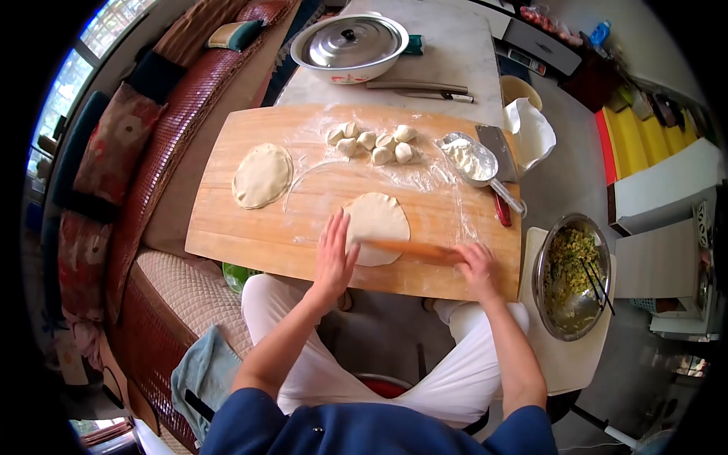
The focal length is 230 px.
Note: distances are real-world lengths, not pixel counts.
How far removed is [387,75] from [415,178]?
0.396 meters

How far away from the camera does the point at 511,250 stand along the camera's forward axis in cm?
50.9

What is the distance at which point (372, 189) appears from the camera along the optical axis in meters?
0.544

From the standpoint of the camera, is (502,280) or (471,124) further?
(471,124)

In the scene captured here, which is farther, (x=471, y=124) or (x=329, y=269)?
(x=471, y=124)

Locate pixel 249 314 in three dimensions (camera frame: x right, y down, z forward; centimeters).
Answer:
(-28.8, 17.1, 44.9)

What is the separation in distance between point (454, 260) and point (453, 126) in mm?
380

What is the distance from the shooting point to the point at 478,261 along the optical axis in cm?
44.7

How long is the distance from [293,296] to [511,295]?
0.535m

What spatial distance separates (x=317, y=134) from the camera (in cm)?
58.3

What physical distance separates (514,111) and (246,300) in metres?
0.945

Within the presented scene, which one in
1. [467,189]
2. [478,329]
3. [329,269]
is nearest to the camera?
[329,269]

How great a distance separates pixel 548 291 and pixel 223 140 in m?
1.106

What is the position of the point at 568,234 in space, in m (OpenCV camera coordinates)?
(0.534, -0.010, 0.490)

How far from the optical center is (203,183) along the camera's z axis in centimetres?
57.4

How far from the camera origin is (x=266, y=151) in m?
0.566

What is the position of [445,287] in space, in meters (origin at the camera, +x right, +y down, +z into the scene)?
(0.153, 0.112, 0.501)

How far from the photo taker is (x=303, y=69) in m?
0.660

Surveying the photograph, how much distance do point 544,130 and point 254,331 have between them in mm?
1051

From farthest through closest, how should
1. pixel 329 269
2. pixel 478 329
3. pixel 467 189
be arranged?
pixel 467 189, pixel 478 329, pixel 329 269

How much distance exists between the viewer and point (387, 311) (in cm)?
92.3

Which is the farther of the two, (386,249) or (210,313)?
(210,313)

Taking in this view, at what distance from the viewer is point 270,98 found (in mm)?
951
